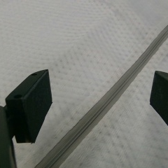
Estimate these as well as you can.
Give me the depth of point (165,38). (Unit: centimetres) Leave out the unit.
18.2
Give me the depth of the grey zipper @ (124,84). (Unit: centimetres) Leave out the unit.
15.1
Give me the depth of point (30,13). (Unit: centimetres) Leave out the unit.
19.9
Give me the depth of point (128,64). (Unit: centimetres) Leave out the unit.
16.3
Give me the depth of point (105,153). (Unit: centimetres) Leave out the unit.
12.1
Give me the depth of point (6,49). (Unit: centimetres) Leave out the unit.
16.9
